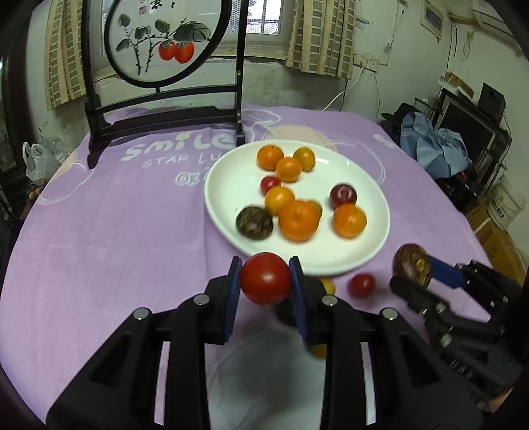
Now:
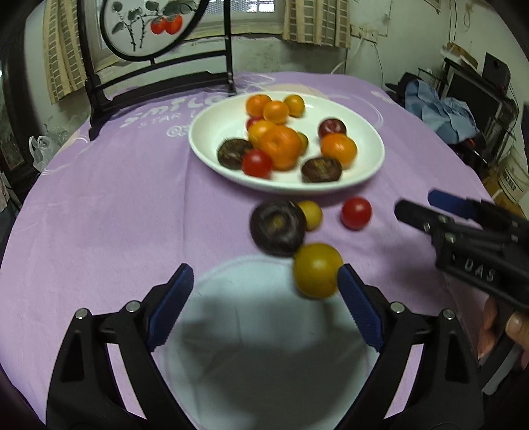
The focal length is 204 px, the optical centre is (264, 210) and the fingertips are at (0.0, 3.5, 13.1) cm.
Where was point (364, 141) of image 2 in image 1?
[372, 207]
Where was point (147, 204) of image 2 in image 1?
[166, 271]
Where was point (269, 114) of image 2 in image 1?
[283, 172]
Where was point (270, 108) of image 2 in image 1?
[284, 166]
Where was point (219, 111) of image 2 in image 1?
[231, 162]
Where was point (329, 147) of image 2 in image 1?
[342, 218]
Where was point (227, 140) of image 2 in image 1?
[246, 207]
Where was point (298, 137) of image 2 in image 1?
[316, 212]
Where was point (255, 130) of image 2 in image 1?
[273, 198]
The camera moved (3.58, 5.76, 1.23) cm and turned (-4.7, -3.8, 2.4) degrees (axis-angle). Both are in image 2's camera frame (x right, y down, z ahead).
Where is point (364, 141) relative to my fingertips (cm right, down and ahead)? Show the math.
Match in image 1: (372, 207)
Lens distortion: too large to triangulate
Estimated depth ~ 25.2 cm
Right of the camera ~ 14.3 cm
Down from the camera ~ -9.7 cm
Offset = (right, down, depth) - fingertips = (14.3, -9.7, 25.2) - (0.0, 3.5, 13.1) = (14.3, -13.2, 12.1) cm
Would closing now pinch that exact spot? no
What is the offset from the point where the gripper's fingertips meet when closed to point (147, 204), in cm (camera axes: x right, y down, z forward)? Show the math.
Match in image 1: (166, 271)
Lens distortion: too large to triangulate
Estimated depth ~ 19.1 cm
Right of the camera ~ -12.4 cm
Down from the camera ~ -0.6 cm
Offset = (right, down, depth) - fingertips = (-12.4, -0.6, 19.1) - (0.0, 3.5, 13.1) = (-12.4, -4.1, 6.0) cm
Would closing now pinch that exact spot? no
